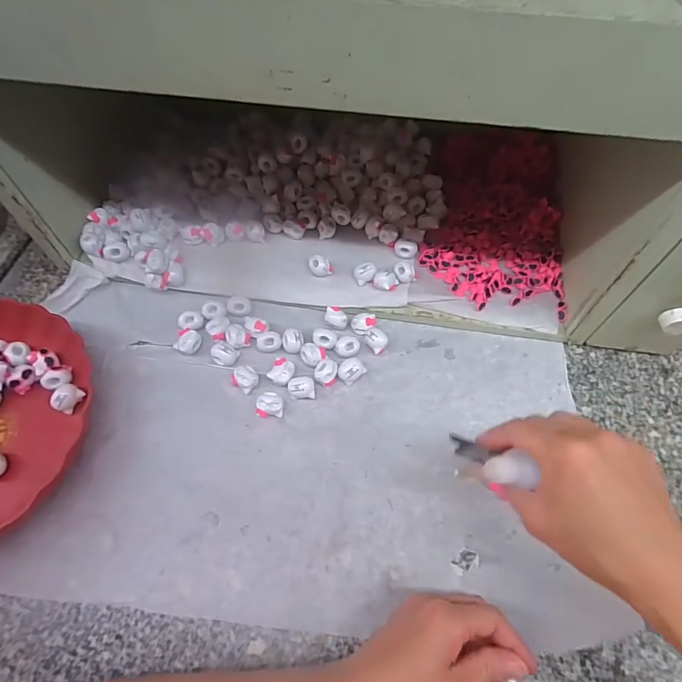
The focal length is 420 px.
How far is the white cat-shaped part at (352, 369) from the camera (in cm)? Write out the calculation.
Edges: (339, 379), (361, 361)
Actual span ≈ 2.8 cm
Apparent span = sqrt((361 - 339)^2 + (379 - 361)^2) = 28 px
Distance from the camera = focal length * actual span / apparent span = 420 * 2.8 / 28 = 42.0 cm
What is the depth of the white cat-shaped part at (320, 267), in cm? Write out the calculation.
Edges: (308, 266), (332, 266)
Actual span ≈ 2.7 cm
Apparent span = 332 - 308 = 24 px
Distance from the camera = focal length * actual span / apparent span = 420 * 2.7 / 24 = 47.2 cm
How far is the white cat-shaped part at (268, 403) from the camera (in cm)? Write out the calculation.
Edges: (255, 405), (284, 405)
Actual span ≈ 2.7 cm
Apparent span = 284 - 255 = 29 px
Distance from the camera = focal length * actual span / apparent span = 420 * 2.7 / 29 = 39.1 cm
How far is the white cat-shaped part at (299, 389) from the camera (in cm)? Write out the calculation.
Edges: (287, 387), (315, 387)
Actual span ≈ 2.7 cm
Apparent span = 315 - 287 = 28 px
Distance from the camera = focal length * actual span / apparent span = 420 * 2.7 / 28 = 40.5 cm
